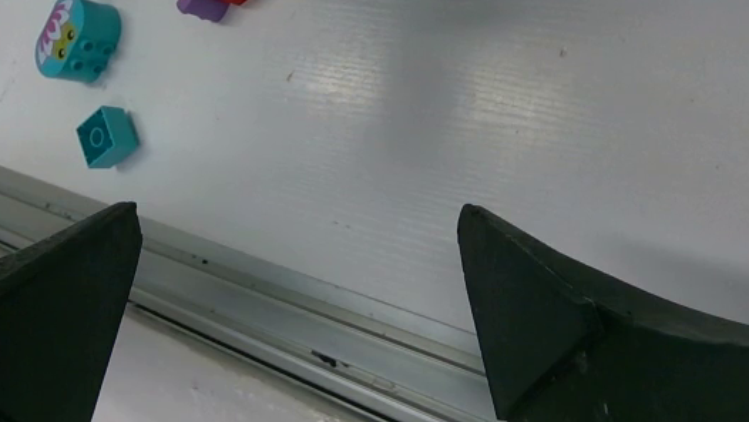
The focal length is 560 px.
(1) If the lego at (80, 37) tows the purple brick at (194, 2) behind it, which way is the pair heading in the image, right or left?
Solution: left
(2) Tap the lego at (80, 37) on its side farthest from the purple brick at (194, 2). Does it scoot right or left as the camera sees it?
Solution: right
(3) If you crop this photo from the bottom edge upward, is the small teal brick at (108, 137) the last of the two to be cut away, compared with the lego at (80, 37)?
Solution: no
